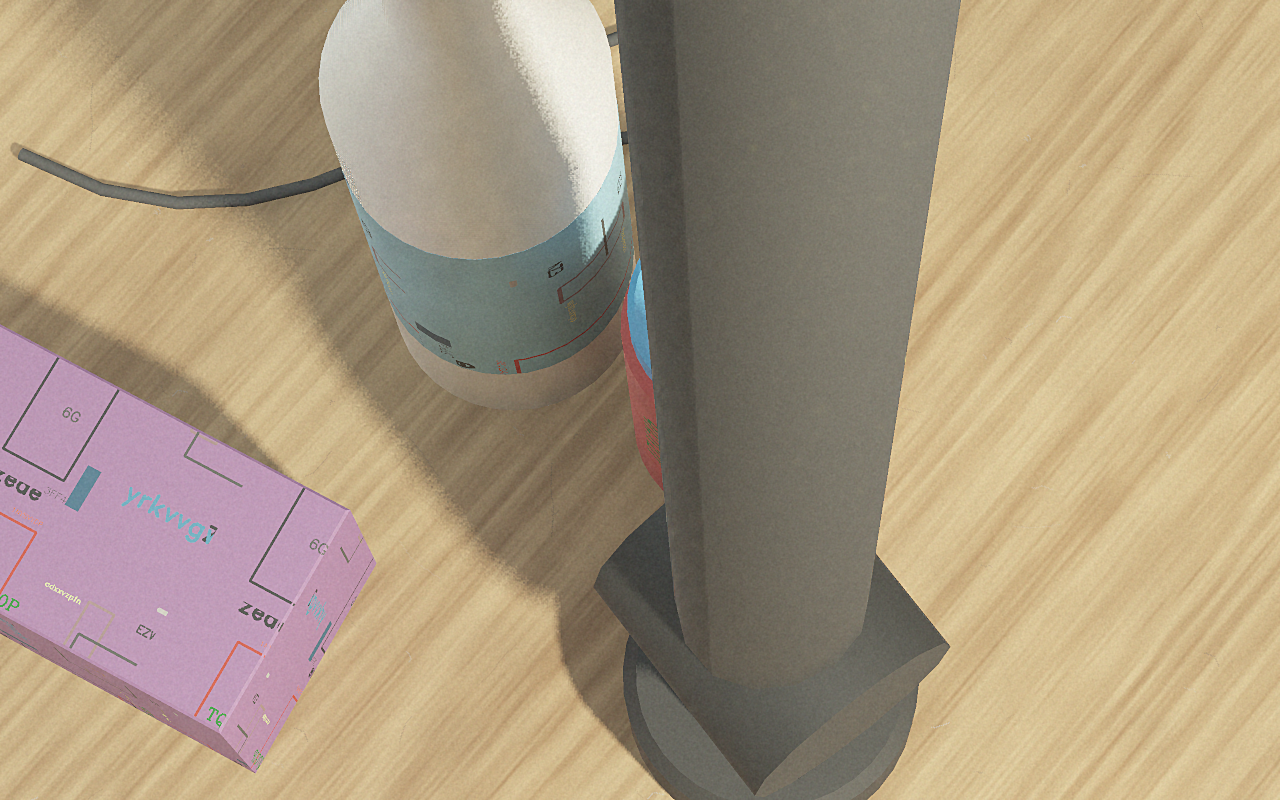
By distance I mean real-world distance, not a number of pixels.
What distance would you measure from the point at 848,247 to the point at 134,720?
0.534 m

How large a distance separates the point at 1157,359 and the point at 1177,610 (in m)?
0.079

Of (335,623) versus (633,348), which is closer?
(633,348)

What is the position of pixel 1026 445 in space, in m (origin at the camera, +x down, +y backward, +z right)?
(0.014, -1.031, 0.118)

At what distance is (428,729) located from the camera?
1.014 meters

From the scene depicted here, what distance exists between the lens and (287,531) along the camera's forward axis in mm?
960

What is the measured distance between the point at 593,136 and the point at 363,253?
0.206 metres

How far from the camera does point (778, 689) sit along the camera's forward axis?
34.25 inches

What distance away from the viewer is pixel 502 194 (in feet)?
2.810

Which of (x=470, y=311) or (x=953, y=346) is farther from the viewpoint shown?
(x=953, y=346)

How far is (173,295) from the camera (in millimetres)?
1054

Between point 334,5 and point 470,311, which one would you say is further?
point 334,5

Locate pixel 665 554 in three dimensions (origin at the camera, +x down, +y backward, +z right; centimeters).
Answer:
(4.0, -88.1, 0.7)

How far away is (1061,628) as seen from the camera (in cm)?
101.5

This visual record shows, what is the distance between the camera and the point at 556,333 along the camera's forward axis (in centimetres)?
97.4

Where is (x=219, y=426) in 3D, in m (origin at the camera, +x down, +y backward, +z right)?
(0.008, -1.042, -0.130)

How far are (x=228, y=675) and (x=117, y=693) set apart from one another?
0.068 meters

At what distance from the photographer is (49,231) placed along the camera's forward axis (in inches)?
41.77

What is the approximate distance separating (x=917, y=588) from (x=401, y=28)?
0.294 metres

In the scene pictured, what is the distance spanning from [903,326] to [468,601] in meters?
0.433

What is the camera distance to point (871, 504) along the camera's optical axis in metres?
0.728
